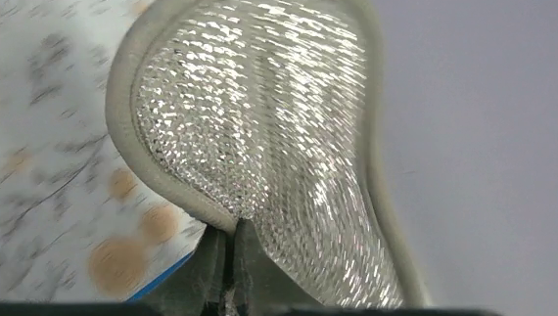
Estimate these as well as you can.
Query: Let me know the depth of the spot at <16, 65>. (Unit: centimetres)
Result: Looks like 24.7 cm.
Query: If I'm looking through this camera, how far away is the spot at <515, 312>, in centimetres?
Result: It's 50.2 cm away.
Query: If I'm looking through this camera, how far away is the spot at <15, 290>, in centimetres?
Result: About 22.7 cm from the camera.
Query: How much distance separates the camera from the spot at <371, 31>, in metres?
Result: Depth: 0.126 m.
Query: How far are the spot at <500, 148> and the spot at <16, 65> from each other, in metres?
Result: About 0.404 m, straight-line.
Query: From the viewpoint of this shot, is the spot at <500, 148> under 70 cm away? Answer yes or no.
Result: Yes
